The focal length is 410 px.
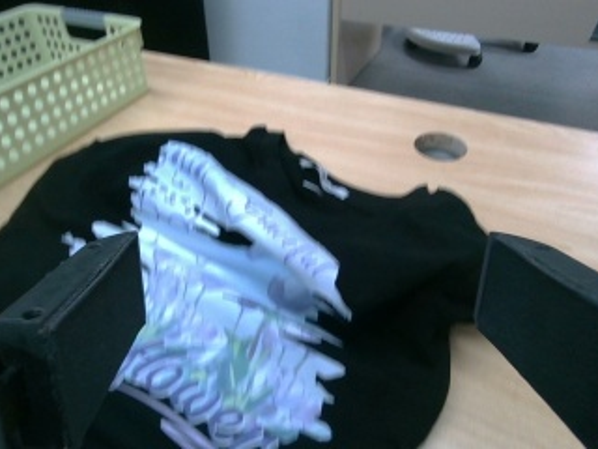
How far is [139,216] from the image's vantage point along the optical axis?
31.6 cm

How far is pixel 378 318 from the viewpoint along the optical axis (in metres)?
0.24

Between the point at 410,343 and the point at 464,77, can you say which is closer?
the point at 410,343

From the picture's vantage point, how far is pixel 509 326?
0.09 metres

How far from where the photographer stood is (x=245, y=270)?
0.965 ft

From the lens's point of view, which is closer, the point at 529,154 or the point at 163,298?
the point at 163,298

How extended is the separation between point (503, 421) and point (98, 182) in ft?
1.07

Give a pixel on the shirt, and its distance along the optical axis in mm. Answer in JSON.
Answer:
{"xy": [253, 281], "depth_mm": 287}

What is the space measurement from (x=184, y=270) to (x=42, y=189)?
14.9 centimetres

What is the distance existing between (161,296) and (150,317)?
0.02 metres

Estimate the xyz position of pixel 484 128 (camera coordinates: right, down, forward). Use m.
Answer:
(0.189, -0.099, 0.427)

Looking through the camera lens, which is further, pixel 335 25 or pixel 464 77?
pixel 464 77

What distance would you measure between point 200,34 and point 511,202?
5.097 feet

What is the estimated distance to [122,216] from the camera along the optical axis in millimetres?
322

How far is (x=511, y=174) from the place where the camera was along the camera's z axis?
1.215ft

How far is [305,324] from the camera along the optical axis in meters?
0.26

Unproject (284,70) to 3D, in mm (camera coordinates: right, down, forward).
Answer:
(-60, -631, 1660)

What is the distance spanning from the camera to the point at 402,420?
0.22m
